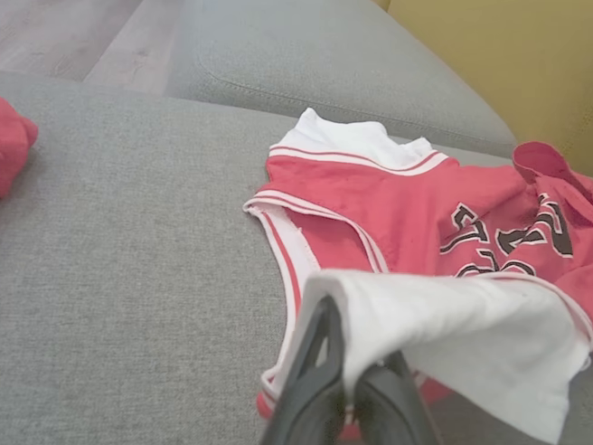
How far does the camera sit from pixel (371, 241)? A rough figure will do. Answer in a sentence.
It's 264 millimeters away.
How far does the camera sit from pixel (452, 41)? A rough figure will do. Answer in a sentence.
It's 1042 millimeters away.
How far does the camera sit from pixel (29, 52)? A rough figure will do. Answer in a sentence.
It's 1297 millimeters away.
How far does the camera sit from pixel (519, 125)? A rough figure will do. Answer in a sentence.
It's 770 millimeters away.
How far does the camera sit from pixel (38, 1)? A rough figure will do. Answer in a sentence.
It's 1630 millimeters away.
How far does the camera sit from pixel (74, 118)? A rough figure will do. Answer in a sentence.
It's 337 millimeters away.
What's the length of the vector from pixel (519, 125) to pixel (29, 52)? A rough figure will do. Tell me briefly.
About 1291 millimeters, straight-line.
